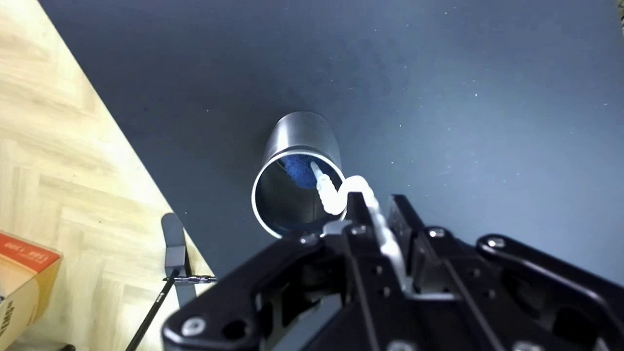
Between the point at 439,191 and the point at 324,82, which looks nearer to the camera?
the point at 324,82

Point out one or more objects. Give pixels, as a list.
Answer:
- blue-headed brush [355,184]

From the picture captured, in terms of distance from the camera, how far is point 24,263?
128.1 cm

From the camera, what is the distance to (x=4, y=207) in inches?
52.47

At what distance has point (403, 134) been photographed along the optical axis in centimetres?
52.7

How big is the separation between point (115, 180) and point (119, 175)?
0.025 metres

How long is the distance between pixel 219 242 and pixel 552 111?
0.542 m

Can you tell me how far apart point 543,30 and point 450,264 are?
524mm

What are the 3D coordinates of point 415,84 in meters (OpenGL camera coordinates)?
(0.144, 0.132, -0.505)

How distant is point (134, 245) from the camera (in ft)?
4.539

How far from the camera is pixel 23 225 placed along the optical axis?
1354 millimetres

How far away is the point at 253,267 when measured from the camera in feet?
0.346

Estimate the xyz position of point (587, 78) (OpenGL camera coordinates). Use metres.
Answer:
(0.389, 0.141, -0.508)

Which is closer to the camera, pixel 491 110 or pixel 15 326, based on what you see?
pixel 491 110

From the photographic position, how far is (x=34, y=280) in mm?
1267

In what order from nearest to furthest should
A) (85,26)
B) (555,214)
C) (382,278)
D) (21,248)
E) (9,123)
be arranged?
(382,278) < (85,26) < (555,214) < (9,123) < (21,248)

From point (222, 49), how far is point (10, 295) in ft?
4.063

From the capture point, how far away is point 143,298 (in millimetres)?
1454
